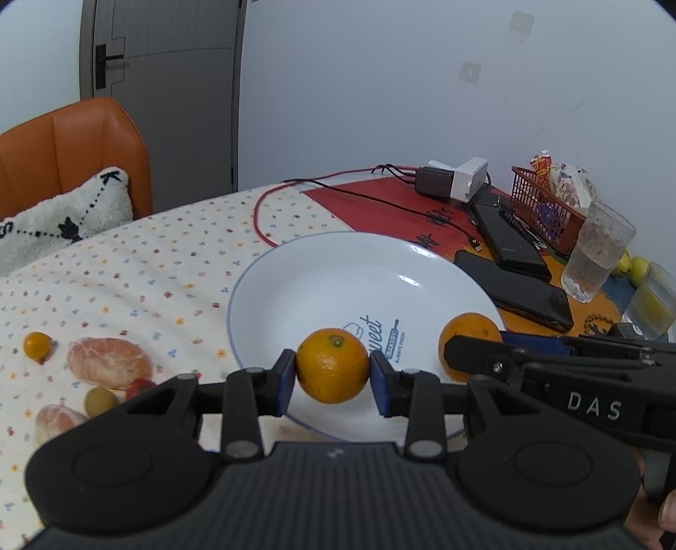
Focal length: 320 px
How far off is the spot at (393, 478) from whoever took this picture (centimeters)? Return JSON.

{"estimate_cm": 5.1}

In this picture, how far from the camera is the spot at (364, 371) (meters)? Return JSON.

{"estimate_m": 0.141}

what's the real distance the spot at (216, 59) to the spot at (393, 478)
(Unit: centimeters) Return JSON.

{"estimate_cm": 186.5}

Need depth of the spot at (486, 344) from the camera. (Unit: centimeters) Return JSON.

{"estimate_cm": 14.0}

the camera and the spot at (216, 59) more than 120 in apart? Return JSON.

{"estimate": false}

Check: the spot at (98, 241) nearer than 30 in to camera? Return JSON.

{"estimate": true}

